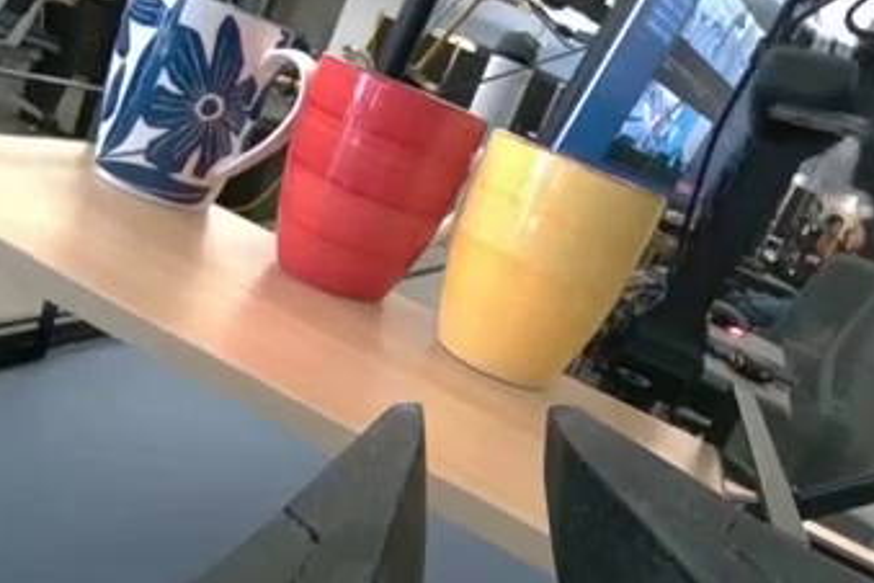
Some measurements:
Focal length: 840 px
Q1. If paint floods the photo upward from the bottom, does the orange mug at pixel (x=547, y=254) stay clear of it longer than the blue-flowered mug at pixel (x=179, y=88)?
A1. no

Q2. Counting sideways only, which of the blue-flowered mug at pixel (x=179, y=88) or the red mug at pixel (x=382, y=176) sits farther from the right side of the frame?
A2. the blue-flowered mug

Q3. Which of the orange mug at pixel (x=547, y=254) or the blue-flowered mug at pixel (x=179, y=88) does not have the other one to its left, from the camera's view?
A3. the blue-flowered mug

Q4. Suppose a detector swapped the horizontal pixel positions of the red mug at pixel (x=382, y=176) and the orange mug at pixel (x=547, y=254), with x growing rightward. Would the x-value it gives the orange mug at pixel (x=547, y=254) be too large or too small?
A4. too small

